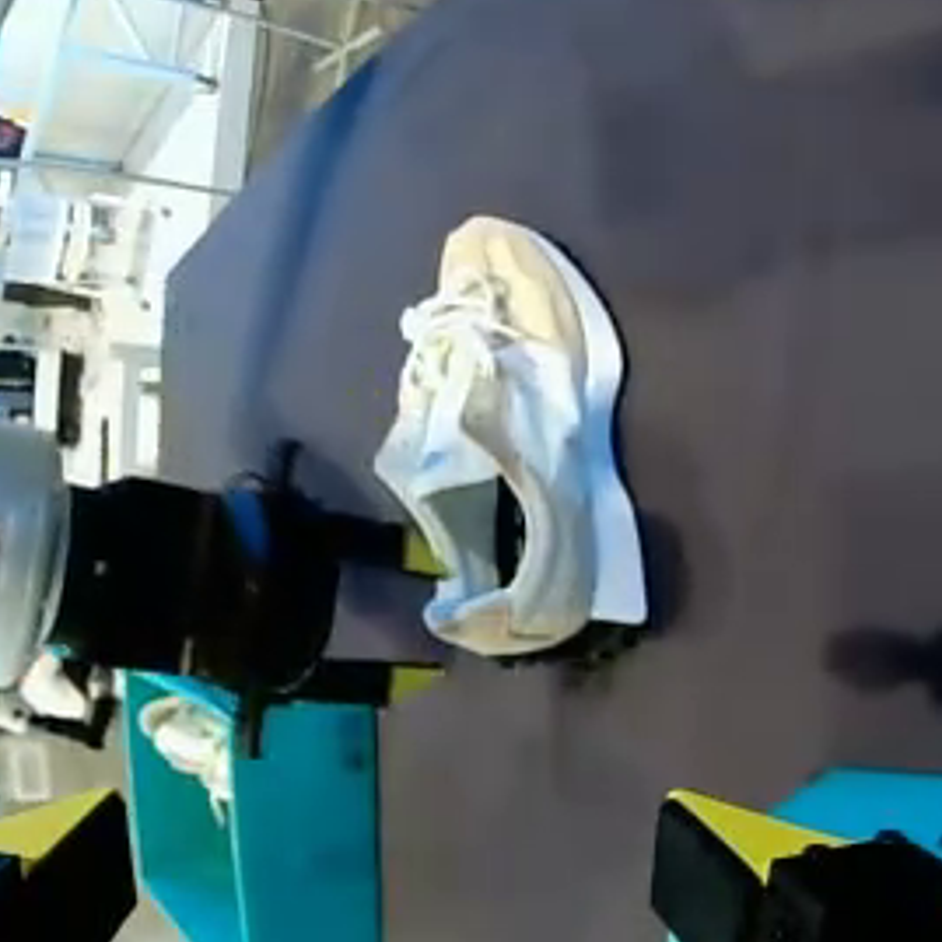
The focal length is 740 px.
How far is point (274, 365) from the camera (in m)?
0.830
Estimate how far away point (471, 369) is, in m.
0.392
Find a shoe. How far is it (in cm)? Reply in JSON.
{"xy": [509, 418], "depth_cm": 39.0}
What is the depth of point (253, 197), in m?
0.914
